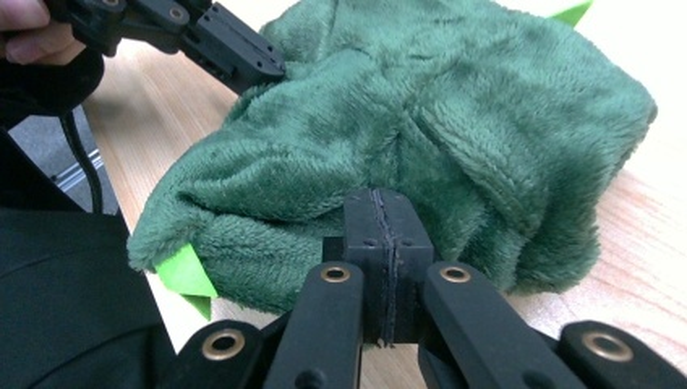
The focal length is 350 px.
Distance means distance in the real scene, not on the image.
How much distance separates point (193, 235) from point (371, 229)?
0.191ft

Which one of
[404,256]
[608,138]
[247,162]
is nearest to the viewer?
[404,256]

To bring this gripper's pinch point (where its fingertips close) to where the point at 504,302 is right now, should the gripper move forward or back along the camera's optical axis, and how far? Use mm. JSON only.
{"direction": "back", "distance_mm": 52}

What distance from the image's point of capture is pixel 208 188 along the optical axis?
0.114m

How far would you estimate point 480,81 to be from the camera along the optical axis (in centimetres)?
11.5

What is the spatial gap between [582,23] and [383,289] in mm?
189

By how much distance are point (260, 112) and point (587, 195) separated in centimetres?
11.2

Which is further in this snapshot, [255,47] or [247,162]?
[255,47]

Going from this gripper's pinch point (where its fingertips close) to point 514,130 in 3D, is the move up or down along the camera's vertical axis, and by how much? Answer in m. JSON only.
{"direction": "up", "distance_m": 0.026}

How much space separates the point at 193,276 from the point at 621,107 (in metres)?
0.130

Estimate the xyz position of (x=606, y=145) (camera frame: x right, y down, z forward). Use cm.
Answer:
(7.2, -1.3, 9.5)

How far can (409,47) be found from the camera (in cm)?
12.9

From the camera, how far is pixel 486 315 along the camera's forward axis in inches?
2.24

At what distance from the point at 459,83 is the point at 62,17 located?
15.0 cm

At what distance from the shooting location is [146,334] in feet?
0.541

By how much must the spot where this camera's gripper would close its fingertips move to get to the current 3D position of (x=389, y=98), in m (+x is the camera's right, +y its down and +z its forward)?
(0.007, -0.039, 0.008)

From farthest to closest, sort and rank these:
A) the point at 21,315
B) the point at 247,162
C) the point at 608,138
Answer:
the point at 21,315 > the point at 247,162 > the point at 608,138

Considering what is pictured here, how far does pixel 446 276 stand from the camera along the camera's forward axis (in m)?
0.069

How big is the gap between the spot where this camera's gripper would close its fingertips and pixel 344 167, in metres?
0.017

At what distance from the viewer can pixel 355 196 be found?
3.92 inches

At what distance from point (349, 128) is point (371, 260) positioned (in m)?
0.063

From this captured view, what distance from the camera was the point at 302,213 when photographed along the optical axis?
10.6cm

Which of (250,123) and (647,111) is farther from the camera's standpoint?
(250,123)

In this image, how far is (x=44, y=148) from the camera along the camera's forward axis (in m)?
1.176

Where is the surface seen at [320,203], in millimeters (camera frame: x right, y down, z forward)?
(-7, 3, 105)

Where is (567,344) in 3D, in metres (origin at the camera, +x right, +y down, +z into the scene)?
(0.035, 0.023, 0.054)

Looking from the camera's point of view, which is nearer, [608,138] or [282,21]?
[608,138]
